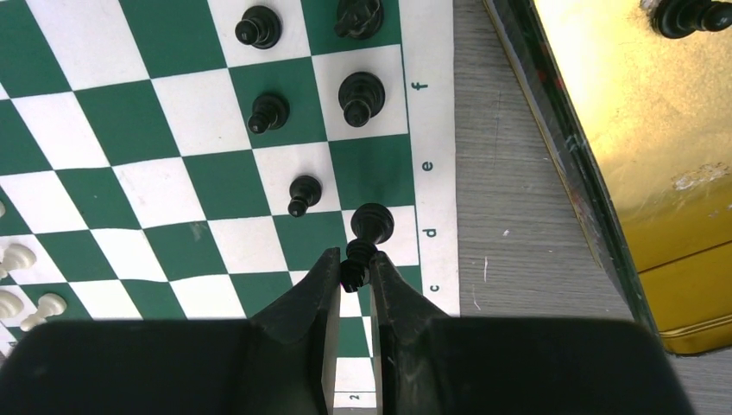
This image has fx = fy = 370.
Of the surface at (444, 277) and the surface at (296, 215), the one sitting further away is the surface at (444, 277).
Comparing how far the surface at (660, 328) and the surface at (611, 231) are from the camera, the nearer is the surface at (611, 231).
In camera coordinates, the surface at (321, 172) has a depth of 17.9 cm.
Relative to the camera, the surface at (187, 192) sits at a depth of 19.1 cm.
